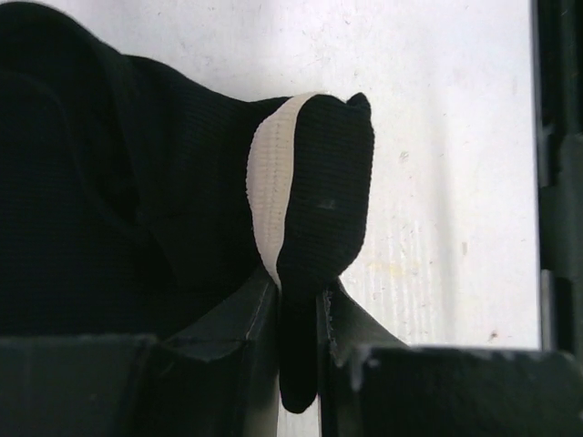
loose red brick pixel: Can't see any loose red brick.
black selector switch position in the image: Not visible.
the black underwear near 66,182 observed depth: 11.9 centimetres.
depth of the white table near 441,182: 18.8 centimetres.
